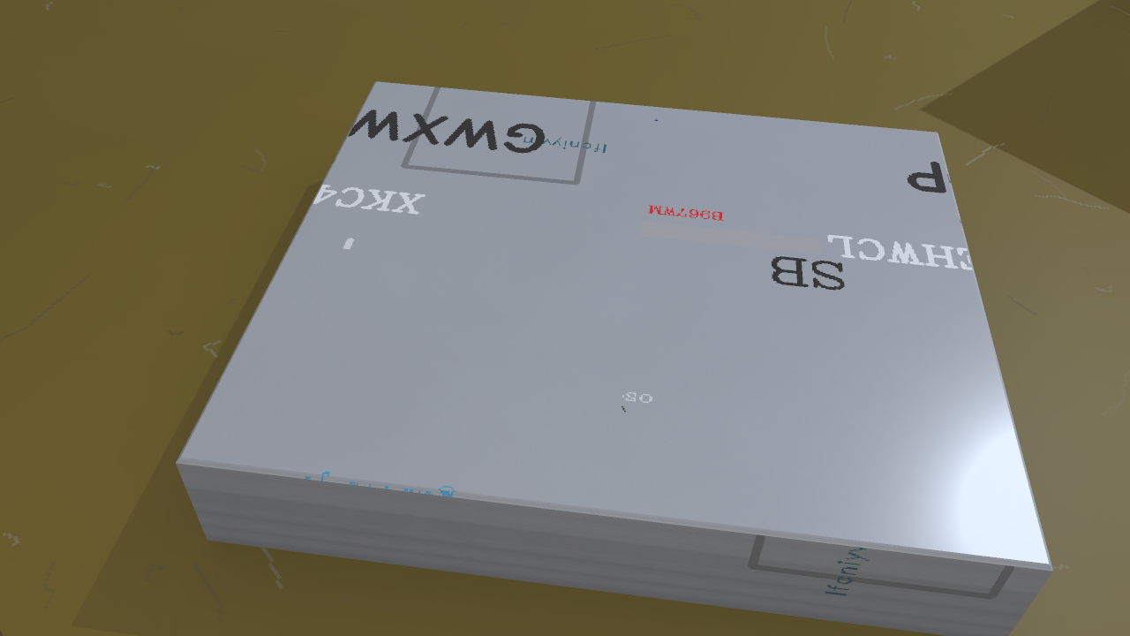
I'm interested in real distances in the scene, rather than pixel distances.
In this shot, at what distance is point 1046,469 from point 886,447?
0.055 metres

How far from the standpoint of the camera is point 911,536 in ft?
0.555

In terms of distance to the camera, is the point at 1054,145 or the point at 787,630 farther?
the point at 1054,145

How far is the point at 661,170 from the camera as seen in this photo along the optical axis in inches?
9.67

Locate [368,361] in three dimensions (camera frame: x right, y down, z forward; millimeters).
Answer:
(-40, 9, 196)

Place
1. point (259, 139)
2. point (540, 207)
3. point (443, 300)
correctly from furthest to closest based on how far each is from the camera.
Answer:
point (259, 139) > point (540, 207) > point (443, 300)

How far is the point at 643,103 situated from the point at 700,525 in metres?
0.182

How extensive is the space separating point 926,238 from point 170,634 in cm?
18.3

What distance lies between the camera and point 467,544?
0.184 meters

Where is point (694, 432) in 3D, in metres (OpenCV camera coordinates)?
(0.025, 0.022, 0.185)

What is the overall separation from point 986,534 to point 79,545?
173mm

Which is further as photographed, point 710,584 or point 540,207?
point 540,207

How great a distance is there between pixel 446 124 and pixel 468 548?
12.1 cm

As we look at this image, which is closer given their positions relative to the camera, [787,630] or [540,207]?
[787,630]

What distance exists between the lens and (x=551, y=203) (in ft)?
0.770

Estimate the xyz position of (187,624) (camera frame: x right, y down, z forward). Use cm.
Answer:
(-7.1, 5.8, 18.3)

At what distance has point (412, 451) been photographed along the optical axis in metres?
0.180

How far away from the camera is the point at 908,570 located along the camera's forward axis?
0.561 feet

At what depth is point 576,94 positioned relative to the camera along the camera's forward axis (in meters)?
0.322

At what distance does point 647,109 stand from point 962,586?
0.487 feet

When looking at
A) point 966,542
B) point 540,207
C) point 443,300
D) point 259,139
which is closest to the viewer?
point 966,542

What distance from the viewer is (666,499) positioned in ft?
0.569

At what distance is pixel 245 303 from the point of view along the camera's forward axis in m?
0.246
